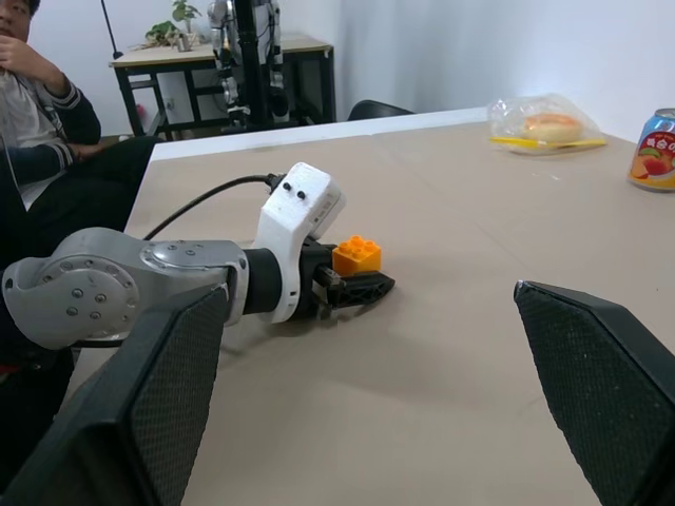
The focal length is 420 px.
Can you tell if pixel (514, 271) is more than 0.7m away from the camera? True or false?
false

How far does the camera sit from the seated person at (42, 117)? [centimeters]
124.0cm

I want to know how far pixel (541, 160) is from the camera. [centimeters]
62.9cm

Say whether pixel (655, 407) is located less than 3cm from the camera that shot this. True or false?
false

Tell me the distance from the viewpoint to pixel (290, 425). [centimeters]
25.0cm

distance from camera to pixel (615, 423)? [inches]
2.7in

